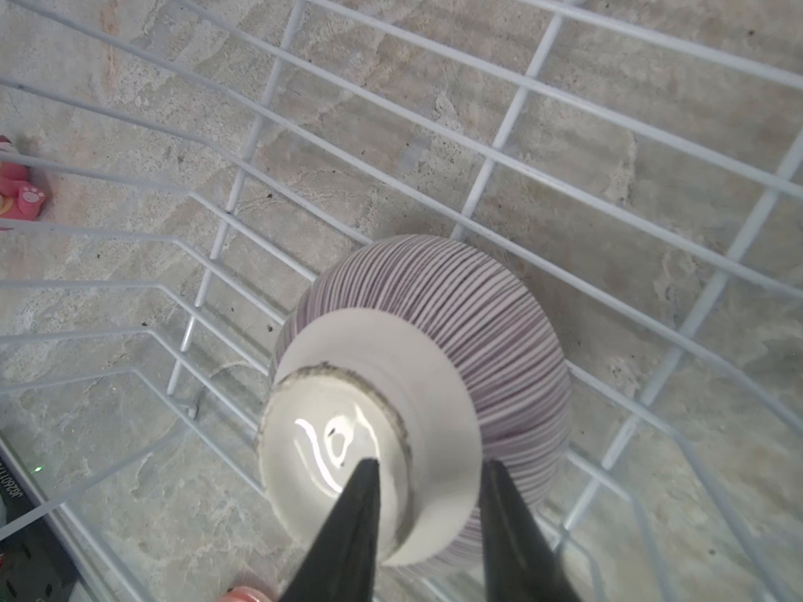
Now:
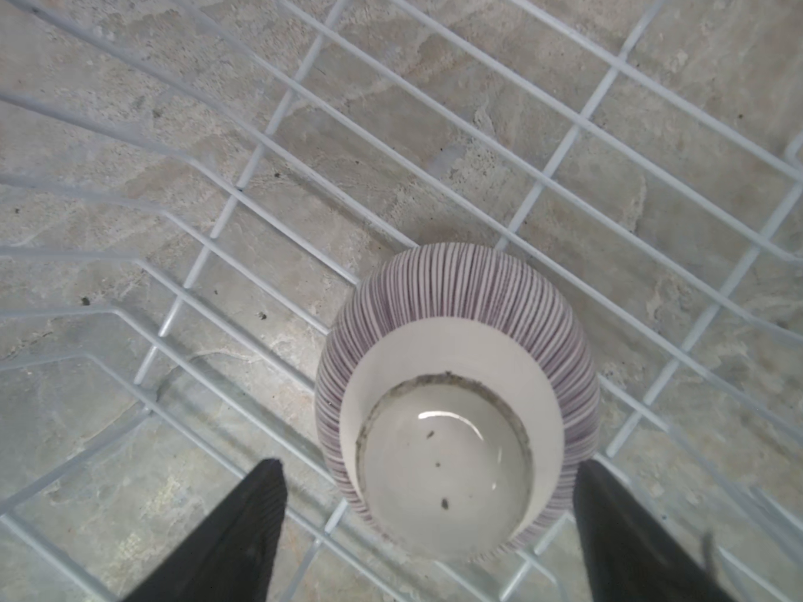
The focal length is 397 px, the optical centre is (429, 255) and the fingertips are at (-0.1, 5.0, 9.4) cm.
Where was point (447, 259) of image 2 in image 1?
[373, 251]
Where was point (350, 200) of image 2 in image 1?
[318, 211]
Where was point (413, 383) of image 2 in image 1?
[295, 376]
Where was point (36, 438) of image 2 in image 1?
[121, 444]
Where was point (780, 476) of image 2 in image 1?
out of view
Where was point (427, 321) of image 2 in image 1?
[333, 314]
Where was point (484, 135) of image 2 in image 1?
[436, 122]
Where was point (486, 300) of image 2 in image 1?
[392, 287]
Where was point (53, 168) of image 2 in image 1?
[117, 217]
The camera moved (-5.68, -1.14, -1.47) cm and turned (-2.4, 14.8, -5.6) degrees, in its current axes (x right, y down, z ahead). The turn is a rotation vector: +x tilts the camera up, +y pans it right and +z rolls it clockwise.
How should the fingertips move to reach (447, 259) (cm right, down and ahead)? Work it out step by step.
Same point in image 1: (373, 251)
Lens distortion: small
With the camera's turn undone = (373, 251) rotated by (2.4, -14.8, 5.6) degrees = (263, 222)
Parallax in x = 263 - 447 = -184 px
Pixels from centre = 263 - 429 = -166 px
Depth = (focal length · move right - pixels from centre · move ahead) / parallax = (397 · (-5.68) - (-166) · (-1.47)) / (-184) = (-2254.96 - 244.02) / (-184) = -2498.98 / (-184) = 13.6 cm
Right of the camera = (x - centre x) · depth / focal length = (447 - 429) · 13.6 / 397 = 0.6 cm
Down from the camera = (y - centre y) · depth / focal length = (259 - 255) · 13.6 / 397 = 0.1 cm
Offset = (right, down, depth) - fingertips = (0.6, 0.1, 13.6) - (-0.1, 5.0, 9.4) = (0.7, -4.9, 4.2) cm
Between the fingers? no
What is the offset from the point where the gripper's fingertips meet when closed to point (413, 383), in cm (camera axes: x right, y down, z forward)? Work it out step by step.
Same point in image 1: (295, 376)
Lens distortion: small
With the camera's turn undone = (295, 376) rotated by (2.4, -14.8, 5.6) degrees = (157, 353)
Parallax in x = 157 - 413 = -256 px
Pixels from centre = 157 - 429 = -272 px
Depth = (focal length · move right - pixels from centre · move ahead) / parallax = (397 · (-5.68) - (-272) · (-1.47)) / (-256) = (-2254.96 - 399.84) / (-256) = -2654.8 / (-256) = 10.4 cm
Right of the camera ≈ -0.4 cm
Down from the camera ≈ 3.2 cm
Offset = (right, down, depth) - fingertips = (-0.4, 3.2, 10.4) - (-0.1, 5.0, 9.4) = (-0.3, -1.8, 1.0) cm
Between the fingers? no
